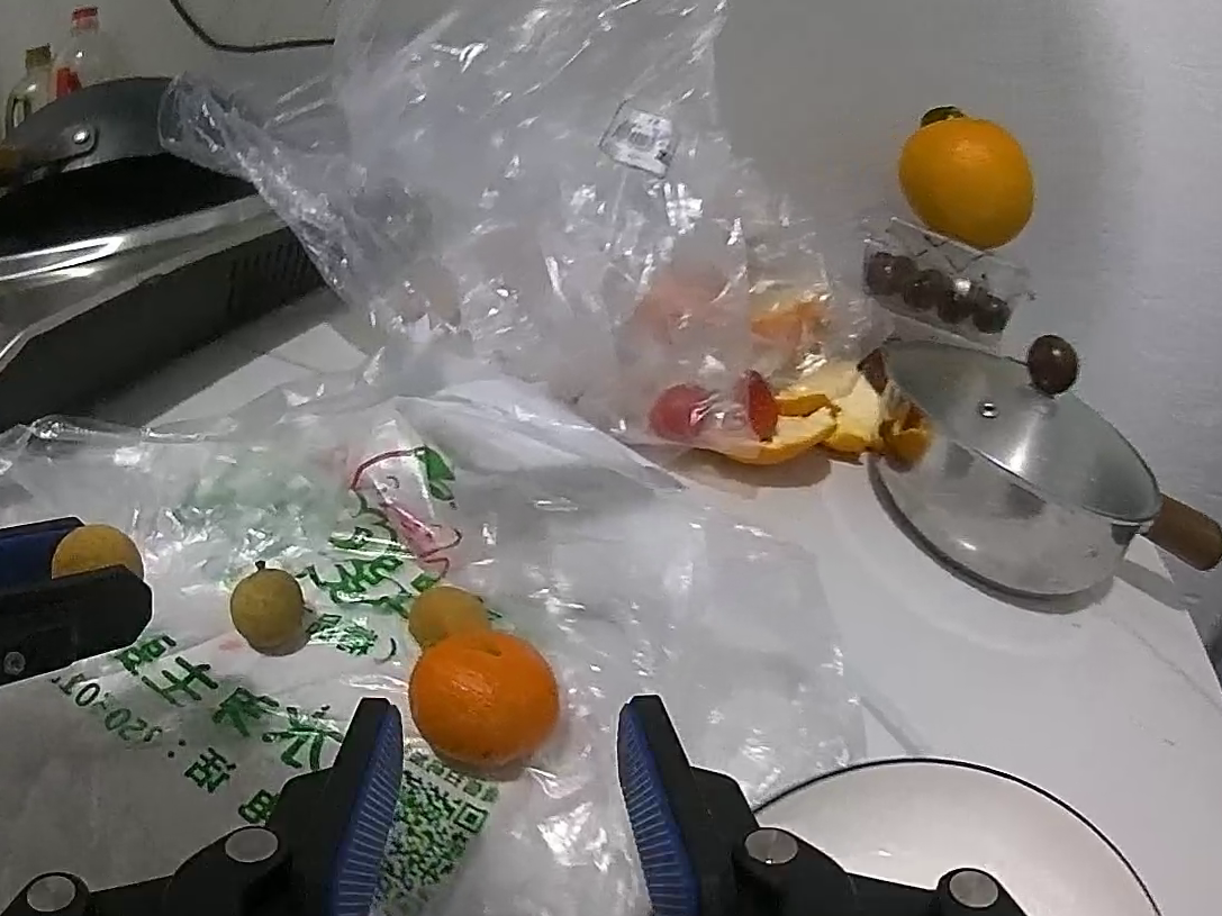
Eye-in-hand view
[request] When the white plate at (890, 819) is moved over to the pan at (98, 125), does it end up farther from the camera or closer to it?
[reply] Farther.
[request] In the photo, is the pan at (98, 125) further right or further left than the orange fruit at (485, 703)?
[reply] Left.
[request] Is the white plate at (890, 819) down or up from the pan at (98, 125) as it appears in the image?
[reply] Down.
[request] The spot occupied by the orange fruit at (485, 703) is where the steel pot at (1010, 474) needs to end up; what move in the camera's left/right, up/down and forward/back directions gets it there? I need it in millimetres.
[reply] Left: 212 millimetres, down: 67 millimetres, back: 59 millimetres.
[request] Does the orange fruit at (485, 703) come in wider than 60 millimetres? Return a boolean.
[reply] False
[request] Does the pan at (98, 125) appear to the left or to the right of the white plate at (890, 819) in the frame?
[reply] Left.
